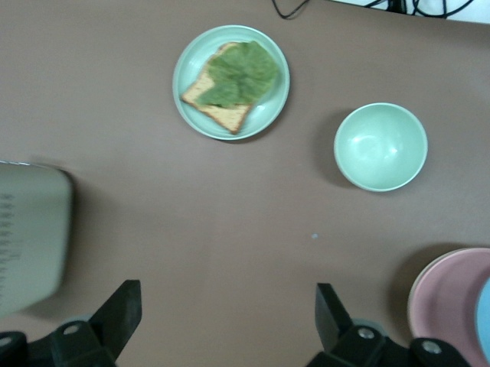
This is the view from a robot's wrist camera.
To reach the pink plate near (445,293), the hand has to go right.
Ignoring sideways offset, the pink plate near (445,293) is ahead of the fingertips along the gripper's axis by 278 mm.
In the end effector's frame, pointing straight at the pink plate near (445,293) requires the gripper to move down.
